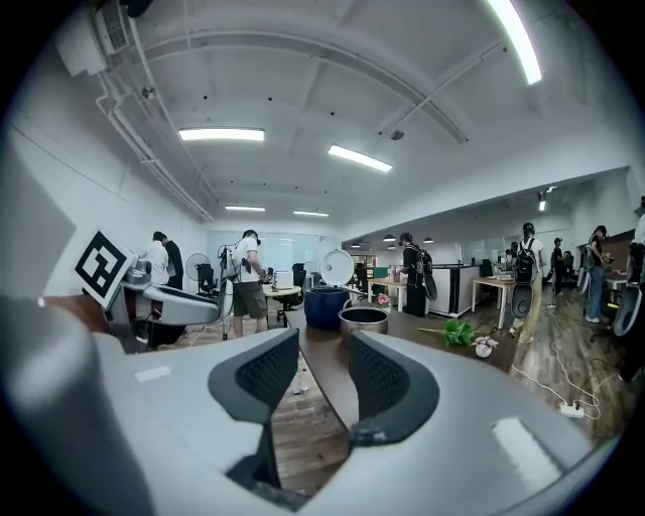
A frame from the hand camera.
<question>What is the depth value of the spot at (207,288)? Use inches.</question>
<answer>It's 160.8 in away.</answer>
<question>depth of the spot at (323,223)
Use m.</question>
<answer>Its depth is about 6.454 m.</answer>
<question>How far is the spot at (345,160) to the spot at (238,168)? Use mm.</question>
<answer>approx 2874 mm</answer>
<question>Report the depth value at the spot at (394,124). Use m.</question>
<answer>Approximately 2.140 m.</answer>
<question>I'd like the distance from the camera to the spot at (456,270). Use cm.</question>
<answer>It's roughly 234.2 cm from the lens.</answer>
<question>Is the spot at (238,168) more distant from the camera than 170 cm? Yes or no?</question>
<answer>yes</answer>
